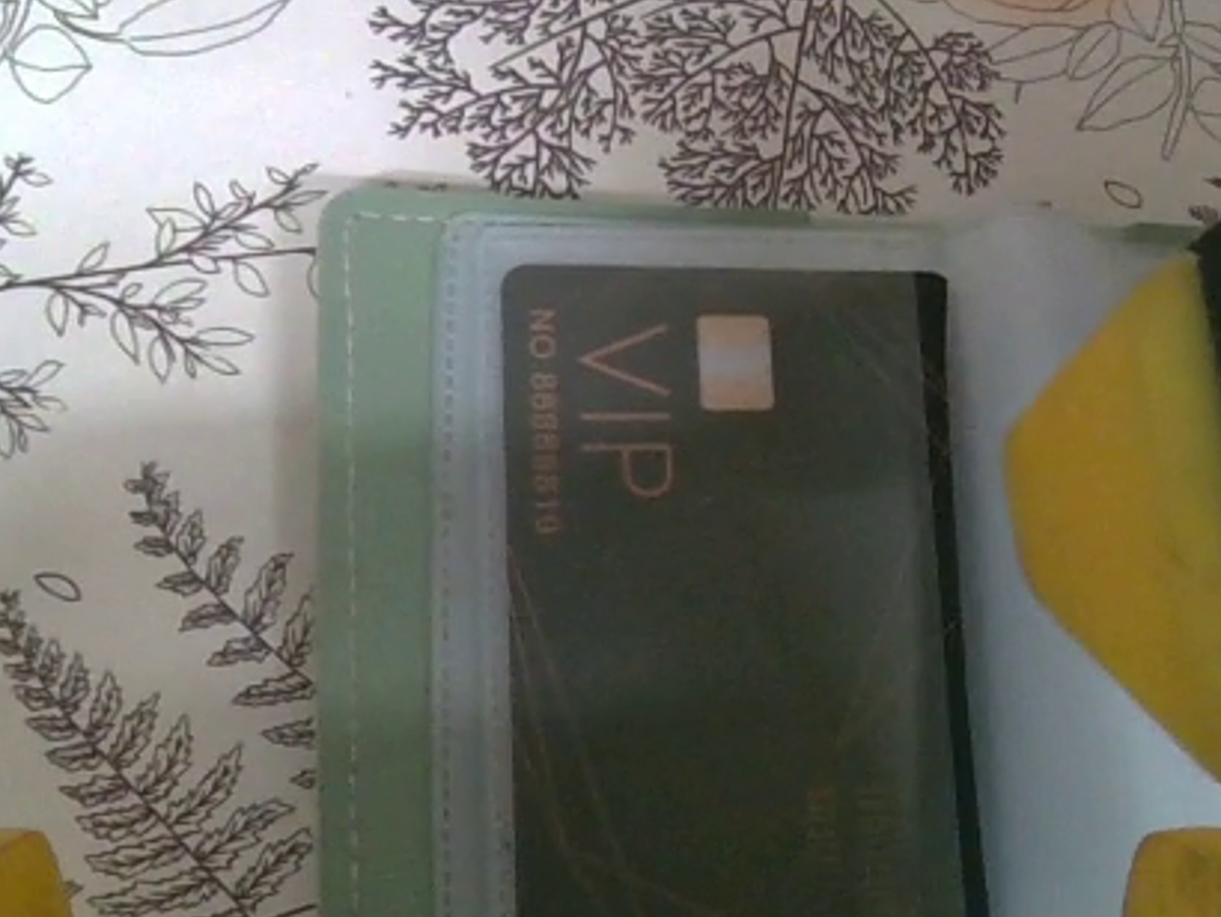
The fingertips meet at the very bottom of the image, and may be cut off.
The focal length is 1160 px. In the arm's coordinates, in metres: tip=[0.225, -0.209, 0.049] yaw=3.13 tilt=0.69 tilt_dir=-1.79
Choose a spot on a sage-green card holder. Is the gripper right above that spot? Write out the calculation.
Sage-green card holder: at (683, 838)
Going straight down, the gripper lands at: (594, 840)
Offset right in the picture ≈ 0.010 m
Offset up in the picture ≈ 0.000 m
Picture right, in the arm's axes = (cos(yaw), sin(yaw)) = (cos(3.13), sin(3.13)) = (-1.000, 0.012)
Picture up, in the arm's axes = (-sin(yaw), cos(yaw)) = (-0.012, -1.000)
Move = offset right × picture right + offset up × picture up = 0.010 × (-1.000, 0.012) + 0.000 × (-0.012, -1.000) = (-0.010, 0.000) m
New position = tip + move = (0.225, -0.209) + (-0.010, 0.000) = (0.215, -0.209) m
Distance to move = √((-0.010)² + 0.000²) = 0.010 m
Lined up (within 0.02 m)? 0.010 < 0.02, so yes
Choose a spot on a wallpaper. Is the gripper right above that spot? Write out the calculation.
Wallpaper: at (43, 25)
Going straight down, the gripper lands at: (594, 840)
Offset right in the picture ≈ -0.065 m
Offset up in the picture ≈ 0.094 m
Picture right, in the arm's axes = (cos(yaw), sin(yaw)) = (cos(3.13), sin(3.13)) = (-1.000, 0.012)
Picture up, in the arm's axes = (-sin(yaw), cos(yaw)) = (-0.012, -1.000)
Move = offset right × picture right + offset up × picture up = -0.065 × (-1.000, 0.012) + 0.094 × (-0.012, -1.000) = (0.064, -0.095) m
New position = tip + move = (0.225, -0.209) + (0.064, -0.095) = (0.289, -0.304) m
Distance to move = √(0.064² + (-0.095)²) = 0.115 m
Lined up (within 0.02 m)? 0.115 ≥ 0.02, so no
